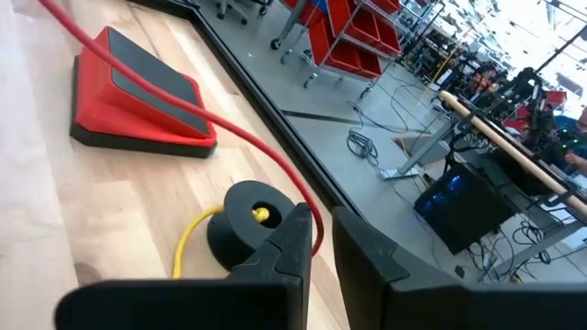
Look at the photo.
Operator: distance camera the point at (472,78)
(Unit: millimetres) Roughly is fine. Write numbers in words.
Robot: four thousand five hundred forty-two millimetres
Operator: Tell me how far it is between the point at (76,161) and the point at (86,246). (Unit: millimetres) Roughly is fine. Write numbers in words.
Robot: sixty-eight millimetres
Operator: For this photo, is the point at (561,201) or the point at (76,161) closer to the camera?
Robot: the point at (76,161)
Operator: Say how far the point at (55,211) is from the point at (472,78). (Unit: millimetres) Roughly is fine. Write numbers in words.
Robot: five thousand four hundred fourteen millimetres
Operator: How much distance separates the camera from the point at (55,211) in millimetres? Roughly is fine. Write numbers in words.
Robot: one hundred seventy-six millimetres
